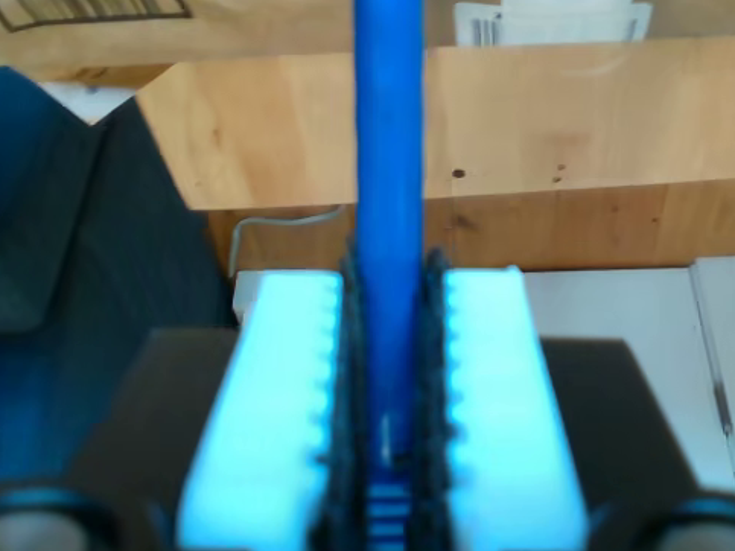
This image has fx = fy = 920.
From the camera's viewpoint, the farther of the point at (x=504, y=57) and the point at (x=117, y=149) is the point at (x=117, y=149).
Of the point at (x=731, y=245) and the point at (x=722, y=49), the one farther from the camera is the point at (x=731, y=245).
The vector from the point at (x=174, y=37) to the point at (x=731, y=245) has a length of 1.60 m.
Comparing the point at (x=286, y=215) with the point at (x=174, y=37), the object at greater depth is the point at (x=286, y=215).
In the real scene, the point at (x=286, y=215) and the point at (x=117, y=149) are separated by 0.56 m, point to point.
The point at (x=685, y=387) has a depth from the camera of 1.63 m.
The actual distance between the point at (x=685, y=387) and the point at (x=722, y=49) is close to 1.27 m.
